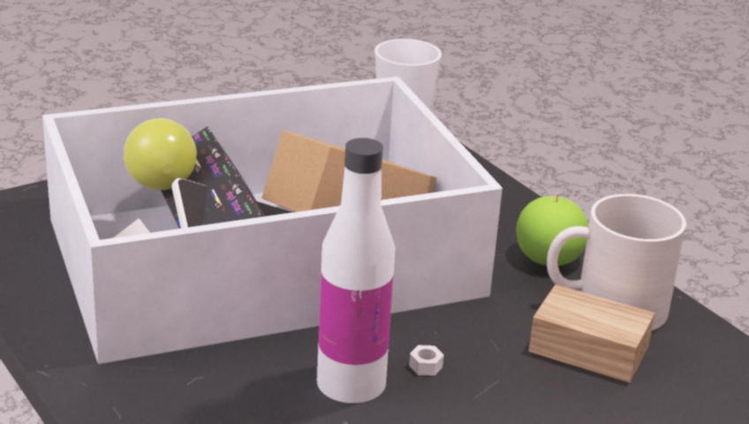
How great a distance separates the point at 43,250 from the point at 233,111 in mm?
239

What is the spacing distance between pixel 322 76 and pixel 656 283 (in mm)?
2511

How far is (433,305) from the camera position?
1.262 metres

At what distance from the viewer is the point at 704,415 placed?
1137mm

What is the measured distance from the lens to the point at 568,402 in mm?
1143

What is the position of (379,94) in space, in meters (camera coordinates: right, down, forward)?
(0.005, -0.127, 1.423)

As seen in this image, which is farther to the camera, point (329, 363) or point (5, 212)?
point (5, 212)

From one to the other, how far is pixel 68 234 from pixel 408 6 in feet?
9.916

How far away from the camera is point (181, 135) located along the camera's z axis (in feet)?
4.130

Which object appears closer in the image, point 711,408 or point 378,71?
point 711,408

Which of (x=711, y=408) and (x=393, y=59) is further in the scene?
(x=393, y=59)

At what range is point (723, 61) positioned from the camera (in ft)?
12.799

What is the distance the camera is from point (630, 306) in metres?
1.211

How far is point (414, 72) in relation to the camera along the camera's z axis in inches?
58.96

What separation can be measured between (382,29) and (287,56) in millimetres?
364

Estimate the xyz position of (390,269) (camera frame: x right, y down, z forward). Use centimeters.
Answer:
(1.3, 4.7, 108.0)

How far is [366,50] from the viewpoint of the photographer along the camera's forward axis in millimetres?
3829

